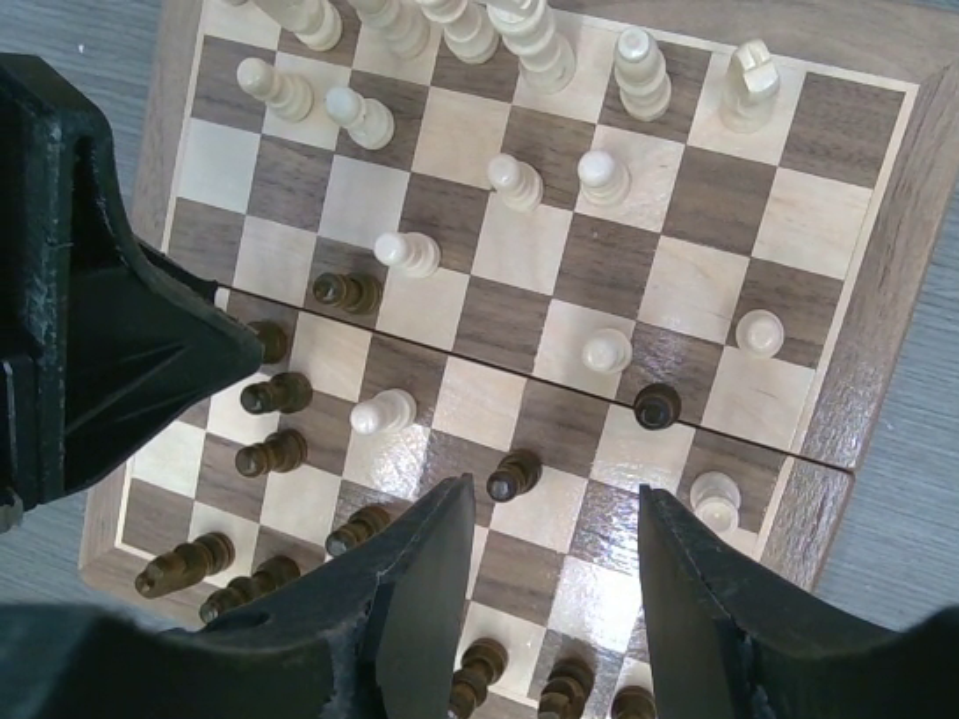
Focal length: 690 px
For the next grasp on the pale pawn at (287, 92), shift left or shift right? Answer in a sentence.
From the hand's current position, the pale pawn at (287, 92) is to the left.

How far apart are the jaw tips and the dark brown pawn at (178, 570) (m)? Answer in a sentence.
The dark brown pawn at (178, 570) is located 0.174 m from the end effector's fingertips.

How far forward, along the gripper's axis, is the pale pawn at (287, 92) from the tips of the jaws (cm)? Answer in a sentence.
The forward distance from the fingertips along the tool axis to the pale pawn at (287, 92) is 15.5 cm.

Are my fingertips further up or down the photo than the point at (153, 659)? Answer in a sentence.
In the photo, the fingertips appear further up.

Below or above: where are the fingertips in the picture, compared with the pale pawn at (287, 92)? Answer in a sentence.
In the picture, the fingertips are below the pale pawn at (287, 92).

